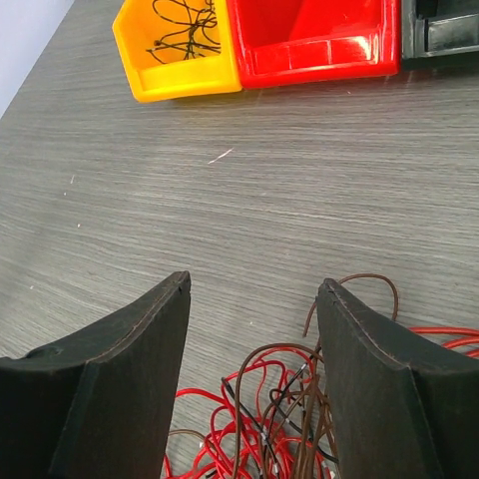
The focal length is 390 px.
<question>Is the target, the red bin located at [300, 50], left or right of where the fingers are?</question>
<answer>right</answer>
<question>Is the gripper going to be short of the red bin located at [300, 50] even after moving 40 cm in the direction it points? (Y/N)</question>
<answer>N</answer>
<question>Check whether the yellow bin located at [174, 42] sits less than 20 cm away from the jaw tips. (Y/N)</question>
<answer>N</answer>
